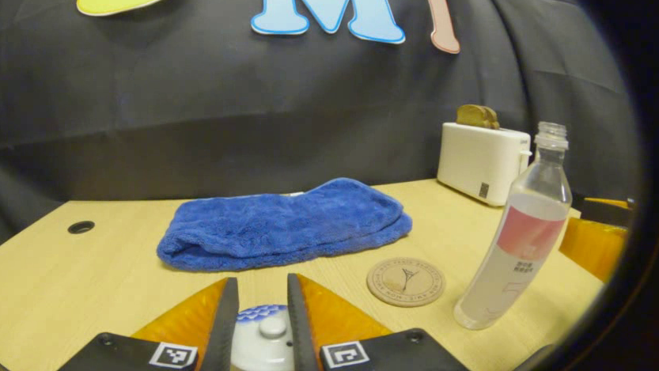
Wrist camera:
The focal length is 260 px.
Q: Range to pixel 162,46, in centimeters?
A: 35.4 centimeters
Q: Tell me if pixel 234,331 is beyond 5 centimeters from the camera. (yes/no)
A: yes
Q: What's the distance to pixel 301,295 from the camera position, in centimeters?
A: 12.1 centimeters
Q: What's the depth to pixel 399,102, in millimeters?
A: 599 millimeters
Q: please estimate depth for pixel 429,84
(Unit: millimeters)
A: 611 millimeters
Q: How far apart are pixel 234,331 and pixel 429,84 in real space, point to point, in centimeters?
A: 72.1 centimeters
